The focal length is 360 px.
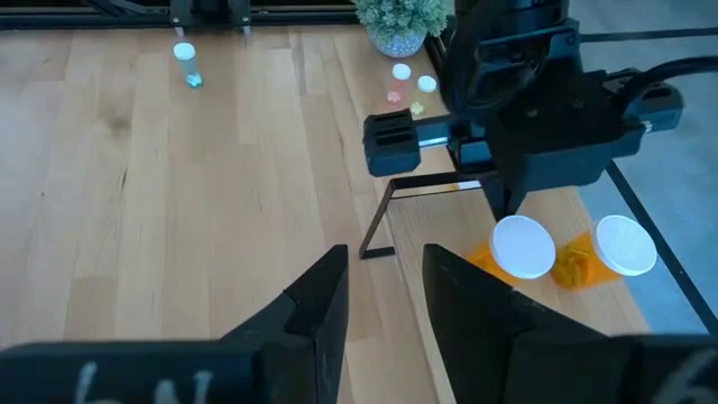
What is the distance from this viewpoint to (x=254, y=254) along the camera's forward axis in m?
0.432

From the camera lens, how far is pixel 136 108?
507 millimetres

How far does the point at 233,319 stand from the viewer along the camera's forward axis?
1.293ft

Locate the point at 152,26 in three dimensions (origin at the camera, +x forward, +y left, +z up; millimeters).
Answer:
(581, 333, 285)

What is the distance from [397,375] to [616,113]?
0.330m

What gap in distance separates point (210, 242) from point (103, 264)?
0.115 m

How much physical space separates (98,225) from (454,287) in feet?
1.545

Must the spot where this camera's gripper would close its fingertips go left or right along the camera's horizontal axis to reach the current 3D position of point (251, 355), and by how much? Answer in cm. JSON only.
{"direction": "left", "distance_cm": 2.0}

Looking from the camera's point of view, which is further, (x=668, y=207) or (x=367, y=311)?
(x=668, y=207)

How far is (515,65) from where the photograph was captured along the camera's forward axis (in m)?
0.181

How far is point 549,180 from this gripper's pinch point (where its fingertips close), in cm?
11.7

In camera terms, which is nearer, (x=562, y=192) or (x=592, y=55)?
(x=562, y=192)

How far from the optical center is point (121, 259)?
408 millimetres

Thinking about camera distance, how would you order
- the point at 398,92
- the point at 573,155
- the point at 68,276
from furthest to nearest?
the point at 398,92 → the point at 68,276 → the point at 573,155

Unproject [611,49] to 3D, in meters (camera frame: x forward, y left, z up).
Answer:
(2.138, -1.529, 0.907)

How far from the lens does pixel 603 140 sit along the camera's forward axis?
161 mm

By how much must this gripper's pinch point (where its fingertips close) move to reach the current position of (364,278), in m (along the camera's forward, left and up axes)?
(0.327, 0.002, -0.075)

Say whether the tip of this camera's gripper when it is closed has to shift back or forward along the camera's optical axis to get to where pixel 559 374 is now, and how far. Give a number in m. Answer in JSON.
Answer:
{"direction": "back", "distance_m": 0.058}

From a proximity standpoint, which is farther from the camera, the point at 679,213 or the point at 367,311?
the point at 679,213

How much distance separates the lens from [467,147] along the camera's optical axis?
222 millimetres

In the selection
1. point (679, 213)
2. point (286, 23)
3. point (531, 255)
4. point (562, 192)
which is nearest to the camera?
point (531, 255)

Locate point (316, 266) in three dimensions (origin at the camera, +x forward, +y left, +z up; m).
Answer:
(0.087, 0.010, -0.016)

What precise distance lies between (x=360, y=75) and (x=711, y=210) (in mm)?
1920

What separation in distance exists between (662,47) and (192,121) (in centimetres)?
285.0

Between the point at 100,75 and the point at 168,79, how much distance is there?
95 mm

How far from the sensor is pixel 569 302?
0.302 m

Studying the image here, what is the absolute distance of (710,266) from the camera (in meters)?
1.473
